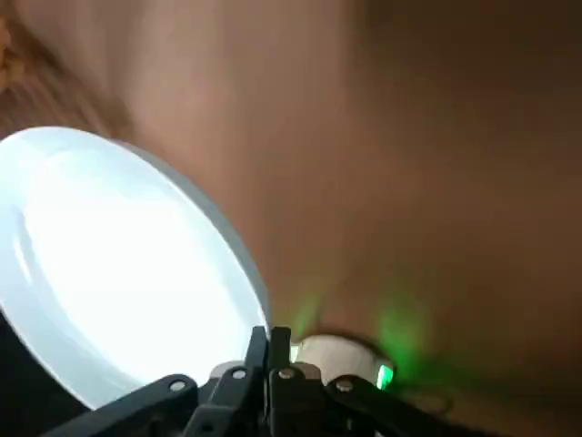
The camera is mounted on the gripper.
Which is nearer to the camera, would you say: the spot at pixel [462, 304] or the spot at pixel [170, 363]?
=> the spot at pixel [170, 363]
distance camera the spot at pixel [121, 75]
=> about 354 millimetres
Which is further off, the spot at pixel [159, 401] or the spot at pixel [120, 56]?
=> the spot at pixel [120, 56]
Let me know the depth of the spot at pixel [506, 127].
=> about 282 millimetres
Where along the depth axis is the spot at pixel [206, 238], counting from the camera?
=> about 150 millimetres
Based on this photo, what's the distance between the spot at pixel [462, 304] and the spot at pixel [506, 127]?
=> about 239 millimetres
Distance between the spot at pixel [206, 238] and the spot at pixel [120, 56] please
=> about 285 millimetres
